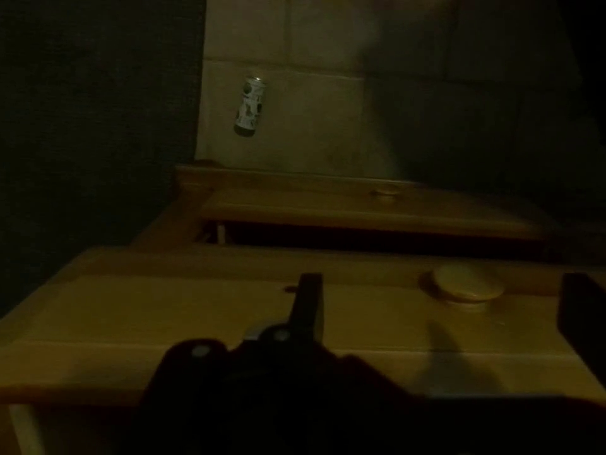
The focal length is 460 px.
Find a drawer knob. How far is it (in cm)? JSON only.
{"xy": [467, 282], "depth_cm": 28.1}
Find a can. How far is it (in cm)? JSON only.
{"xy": [250, 105], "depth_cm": 83.1}
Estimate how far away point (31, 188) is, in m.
0.884
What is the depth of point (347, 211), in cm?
65.4
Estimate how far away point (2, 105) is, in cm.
82.6
